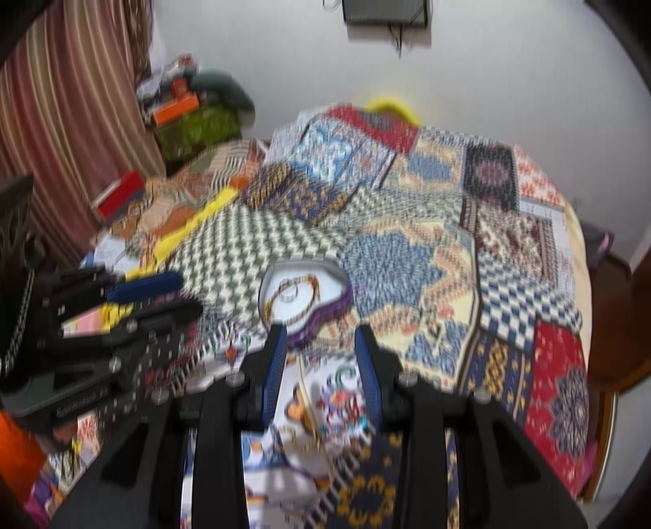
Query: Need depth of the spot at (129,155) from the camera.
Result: Roughly 1257 mm.
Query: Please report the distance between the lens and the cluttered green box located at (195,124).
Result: Roughly 1209 mm.
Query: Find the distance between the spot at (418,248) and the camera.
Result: Roughly 304 mm.
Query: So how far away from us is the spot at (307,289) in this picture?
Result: Roughly 271 mm.
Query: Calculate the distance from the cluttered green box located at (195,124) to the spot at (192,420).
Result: Roughly 1625 mm.
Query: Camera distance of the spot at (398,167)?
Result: Roughly 523 mm.
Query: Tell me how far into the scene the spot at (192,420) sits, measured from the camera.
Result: Roughly 61 mm.
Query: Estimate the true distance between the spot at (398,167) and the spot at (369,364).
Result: Roughly 537 mm.
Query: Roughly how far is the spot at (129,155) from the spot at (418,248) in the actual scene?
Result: Roughly 1881 mm.
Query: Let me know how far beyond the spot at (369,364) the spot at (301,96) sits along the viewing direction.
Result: Roughly 1149 mm.
